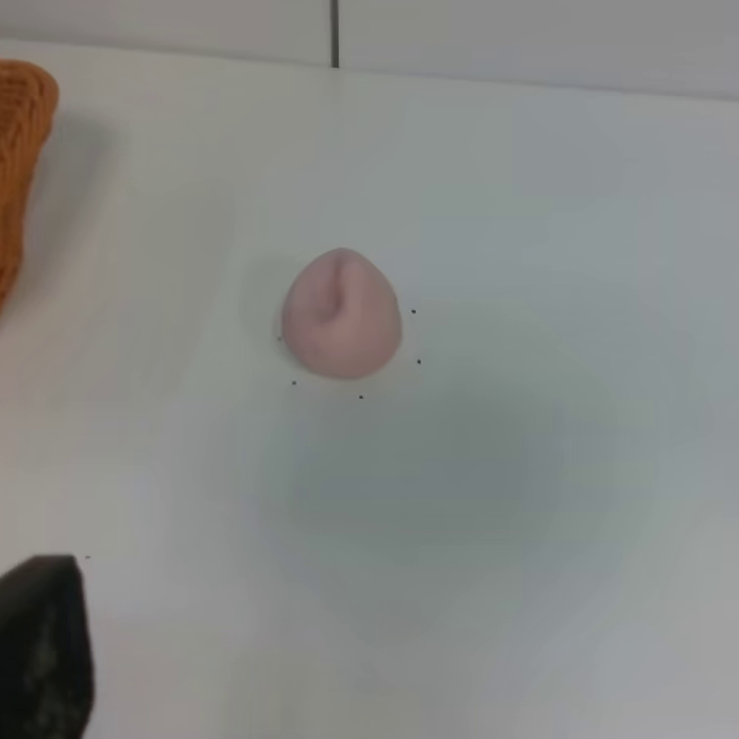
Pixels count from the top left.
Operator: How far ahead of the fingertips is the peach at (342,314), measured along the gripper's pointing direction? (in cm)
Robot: 35.4 cm
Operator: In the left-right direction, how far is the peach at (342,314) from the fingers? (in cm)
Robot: 3.2 cm left
